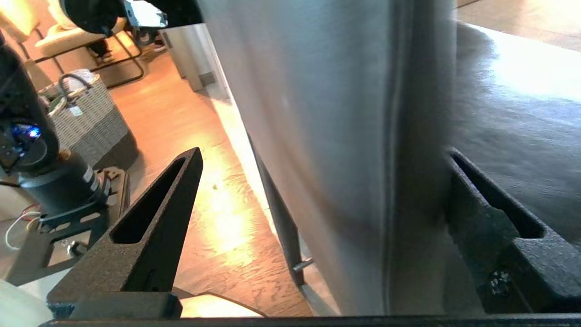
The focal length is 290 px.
The depth at the point at (226, 283) is 82.2 cm.
The depth of the point at (258, 220) is 96.6 cm.
The z-distance from the camera to the point at (271, 285) is 79.0 cm.
From the viewpoint of this photo, the point at (271, 276) is 80.9 cm away.
By my estimate, the point at (220, 103) is 164.1 cm from the camera.
Measured from the camera, the point at (304, 281) is 78.0 cm away.
